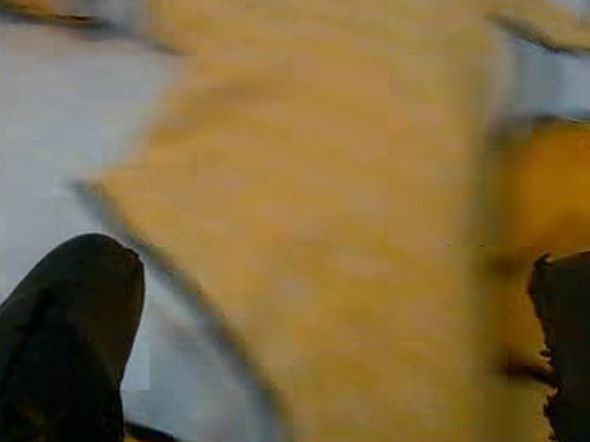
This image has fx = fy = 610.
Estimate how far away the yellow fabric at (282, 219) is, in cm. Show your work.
Actual size ≈ 14.7 cm
Edge pixels: (122, 217), (472, 223)
Size in the image = sqrt((472 - 122)^2 + (223 - 217)^2) = 350 px
Depth = focal length * actual size / size in the image = 610 * 14.7 / 350 = 25.6 cm
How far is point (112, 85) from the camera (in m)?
0.391
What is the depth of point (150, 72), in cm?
38.8
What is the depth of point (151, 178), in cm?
27.6
